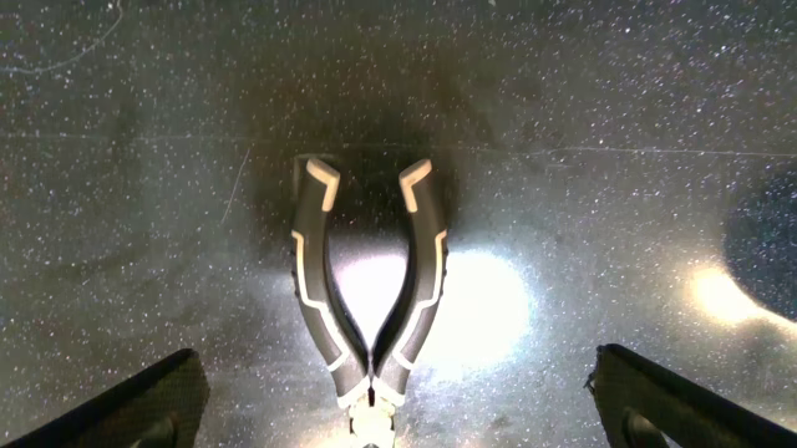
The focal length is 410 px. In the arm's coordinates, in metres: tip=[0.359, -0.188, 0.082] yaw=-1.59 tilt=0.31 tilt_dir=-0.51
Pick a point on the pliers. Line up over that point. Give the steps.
Pliers: at (427, 280)
Where the gripper would land: (375, 281)
Error right in the picture ≈ 0.019 m
Error up in the picture ≈ 0.004 m
Picture right, in the arm's axes = (cos(yaw), sin(yaw)) = (cos(-1.59), sin(-1.59)) = (-0.019, -1.000)
Picture up, in the arm's axes = (-sin(yaw), cos(yaw)) = (1.000, -0.019)
Move = error right · picture right + error up · picture up = 0.019 · (-0.019, -1.000) + 0.004 · (1.000, -0.019) = (0.004, -0.019) m
Target = tip + move = (0.359, -0.188) + (0.004, -0.019) = (0.363, -0.207) m
Length of the move = √(0.004² + (-0.019)²) = 0.019 m
Lined up already (within 0.02 m)? 0.019 < 0.02, so yes
